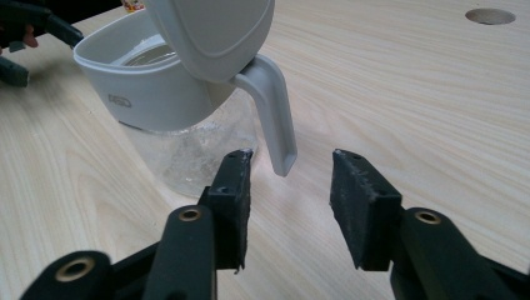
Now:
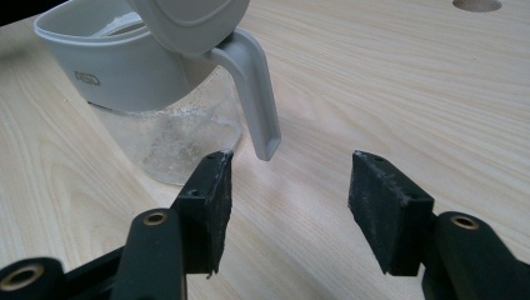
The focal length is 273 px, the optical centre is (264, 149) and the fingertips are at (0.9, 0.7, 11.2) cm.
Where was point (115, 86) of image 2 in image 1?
[145, 108]
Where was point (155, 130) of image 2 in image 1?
[179, 147]
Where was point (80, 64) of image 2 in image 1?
[114, 88]
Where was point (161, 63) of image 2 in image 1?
[188, 88]
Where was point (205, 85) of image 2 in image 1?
[226, 105]
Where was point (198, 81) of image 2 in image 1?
[220, 102]
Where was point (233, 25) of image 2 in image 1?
[254, 51]
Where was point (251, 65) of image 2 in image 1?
[271, 88]
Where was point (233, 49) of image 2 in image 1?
[254, 73]
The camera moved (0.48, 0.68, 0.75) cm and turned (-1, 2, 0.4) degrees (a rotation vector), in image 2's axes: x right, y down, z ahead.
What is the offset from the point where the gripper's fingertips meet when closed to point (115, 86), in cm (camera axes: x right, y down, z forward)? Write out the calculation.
Match in image 1: (145, 108)
Lens distortion: small
With the camera's turn undone = (145, 108) rotated by (1, -2, -0.4) degrees = (133, 103)
Disparity in x = 133 - 115 = 18 px
Pixels from centre = 133 - 264 = -131 px
Depth = (focal length × move right - pixels from centre × move ahead) / disparity = (273 × 0.48 - (-131) × 0.75) / 18 = (131.04 - (-98.25)) / 18 = 229.29 / 18 = 12.7 cm
Right of the camera = (x - centre x) × depth / focal length = (115 - 264) × 12.7 / 273 = -6.9 cm
Down from the camera = (y - centre y) × depth / focal length = (86 - 149) × 12.7 / 273 = -2.9 cm
Offset = (right, down, depth) - fingertips = (-6.9, -2.9, 12.7) - (0.9, 0.7, 11.2) = (-7.8, -3.6, 1.5) cm
If I closed now, would that point be between the fingertips? no
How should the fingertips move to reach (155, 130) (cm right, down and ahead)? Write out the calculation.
Match in image 1: (179, 147)
Lens distortion: small
With the camera's turn undone = (179, 147) rotated by (1, -2, -0.4) degrees = (168, 143)
Disparity in x = 168 - 155 = 13 px
Pixels from centre = 168 - 264 = -96 px
Depth = (focal length × move right - pixels from centre × move ahead) / disparity = (273 × 0.48 - (-96) × 0.75) / 13 = (131.04 - (-72)) / 13 = 203.04 / 13 = 15.6 cm
Right of the camera = (x - centre x) × depth / focal length = (155 - 264) × 15.6 / 273 = -6.2 cm
Down from the camera = (y - centre y) × depth / focal length = (130 - 149) × 15.6 / 273 = -1.1 cm
Offset = (right, down, depth) - fingertips = (-6.2, -1.1, 15.6) - (0.9, 0.7, 11.2) = (-7.1, -1.8, 4.4) cm
If I closed now, would that point be between the fingertips? no
